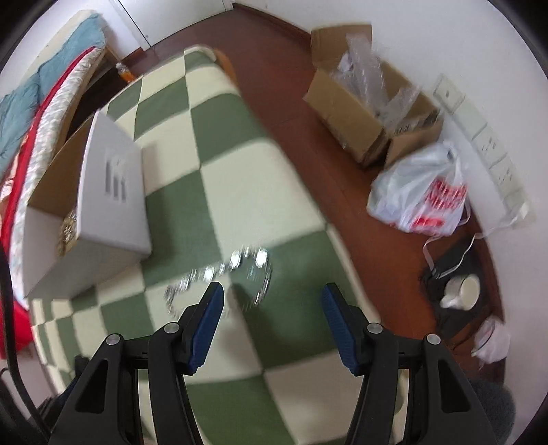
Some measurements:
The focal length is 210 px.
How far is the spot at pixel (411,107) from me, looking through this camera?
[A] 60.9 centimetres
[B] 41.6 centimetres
B
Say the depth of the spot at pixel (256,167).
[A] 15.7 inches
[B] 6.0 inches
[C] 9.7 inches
B
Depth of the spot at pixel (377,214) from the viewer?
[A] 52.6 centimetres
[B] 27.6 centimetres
A
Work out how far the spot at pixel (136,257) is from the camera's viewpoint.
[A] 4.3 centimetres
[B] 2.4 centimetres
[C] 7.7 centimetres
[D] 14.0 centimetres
D
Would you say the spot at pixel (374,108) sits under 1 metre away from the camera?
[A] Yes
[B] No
A
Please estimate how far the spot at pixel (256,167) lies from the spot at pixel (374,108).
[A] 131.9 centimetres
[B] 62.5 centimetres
B
